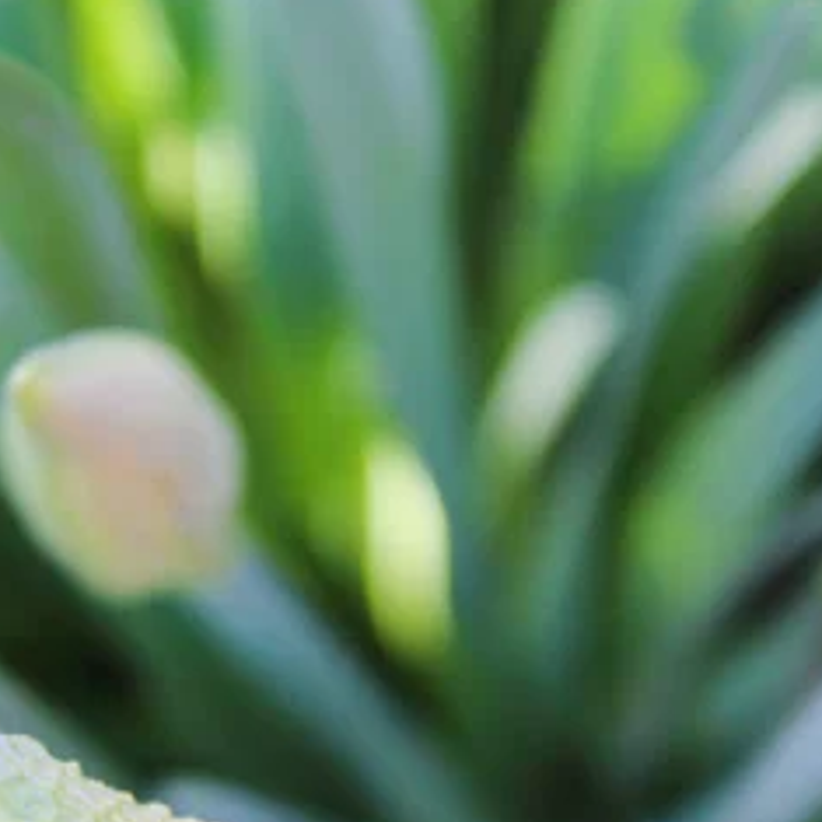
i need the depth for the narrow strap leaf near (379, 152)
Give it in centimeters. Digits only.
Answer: 33
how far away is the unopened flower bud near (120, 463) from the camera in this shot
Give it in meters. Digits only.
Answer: 0.30
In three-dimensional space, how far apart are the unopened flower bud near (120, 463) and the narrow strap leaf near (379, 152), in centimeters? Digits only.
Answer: 5
